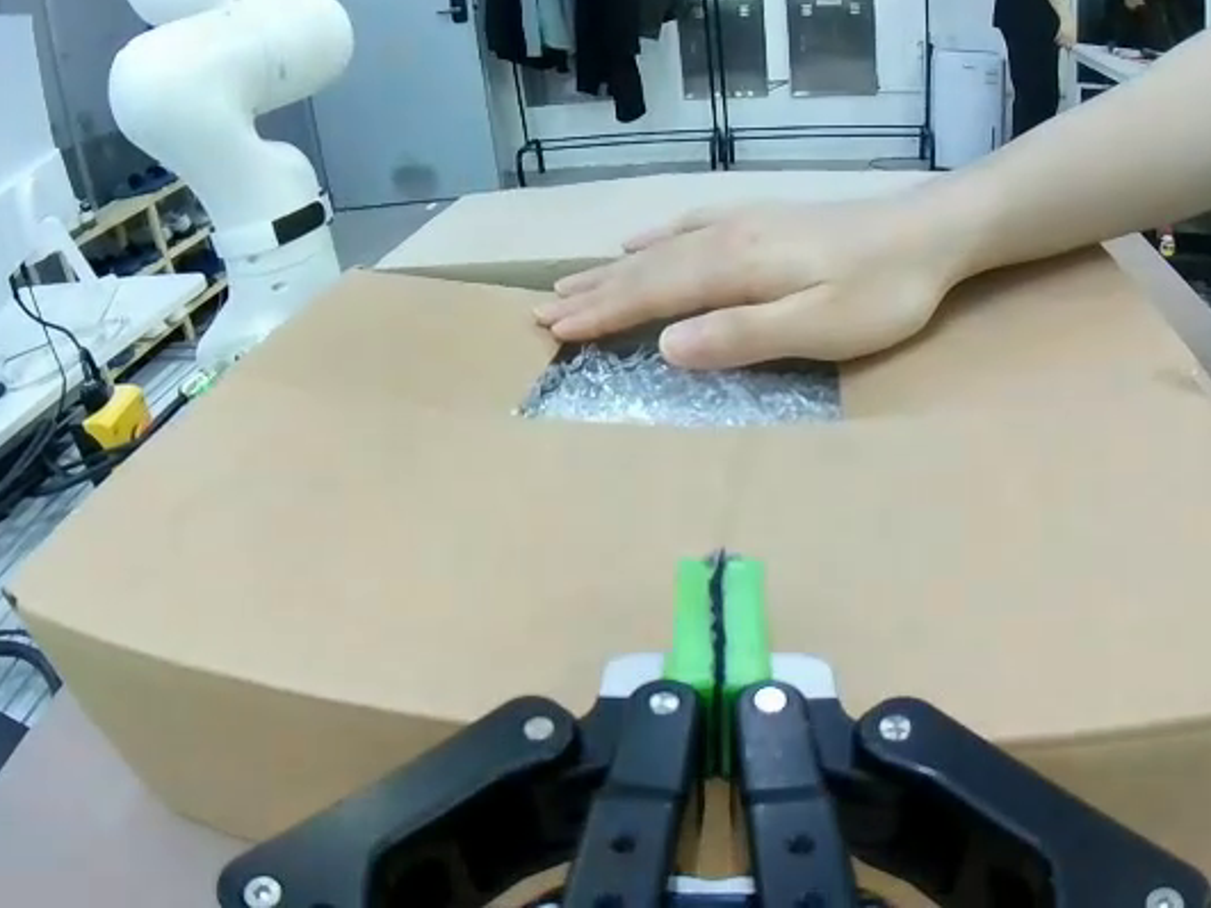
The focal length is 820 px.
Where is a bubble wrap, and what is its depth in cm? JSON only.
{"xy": [589, 384], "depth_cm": 28.4}
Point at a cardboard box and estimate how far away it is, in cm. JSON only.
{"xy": [1041, 537], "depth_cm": 17.7}
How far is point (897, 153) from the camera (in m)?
3.844
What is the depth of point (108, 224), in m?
2.354
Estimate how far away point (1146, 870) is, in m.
0.071
